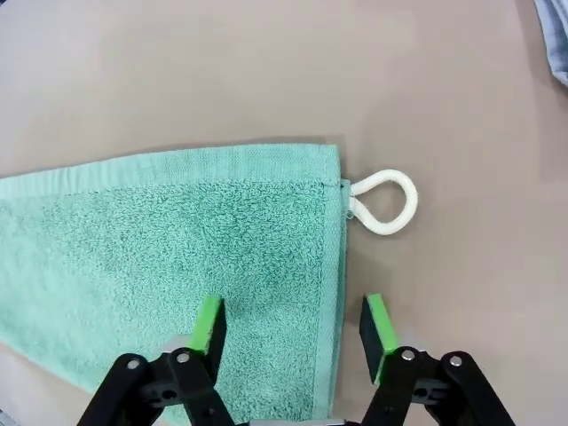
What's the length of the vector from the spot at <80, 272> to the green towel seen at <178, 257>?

0.087 m

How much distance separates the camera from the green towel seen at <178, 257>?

0.162 m

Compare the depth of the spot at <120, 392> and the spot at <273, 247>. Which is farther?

The spot at <273, 247>

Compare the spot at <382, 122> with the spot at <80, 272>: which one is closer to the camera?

The spot at <382, 122>

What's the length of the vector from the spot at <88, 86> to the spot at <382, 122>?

0.176 m

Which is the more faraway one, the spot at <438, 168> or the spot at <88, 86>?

The spot at <88, 86>

